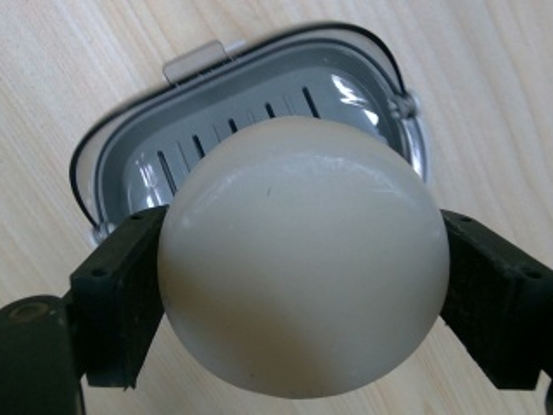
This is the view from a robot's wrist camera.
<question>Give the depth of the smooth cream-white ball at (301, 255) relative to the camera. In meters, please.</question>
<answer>0.076</answer>
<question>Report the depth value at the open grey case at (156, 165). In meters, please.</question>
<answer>0.180</answer>
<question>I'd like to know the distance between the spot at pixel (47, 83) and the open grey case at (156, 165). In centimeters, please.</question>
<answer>6.3</answer>
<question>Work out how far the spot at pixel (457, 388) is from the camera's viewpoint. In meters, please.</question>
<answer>0.222</answer>
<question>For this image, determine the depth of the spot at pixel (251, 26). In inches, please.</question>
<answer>6.7</answer>
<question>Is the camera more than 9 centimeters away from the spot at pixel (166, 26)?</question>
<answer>yes</answer>
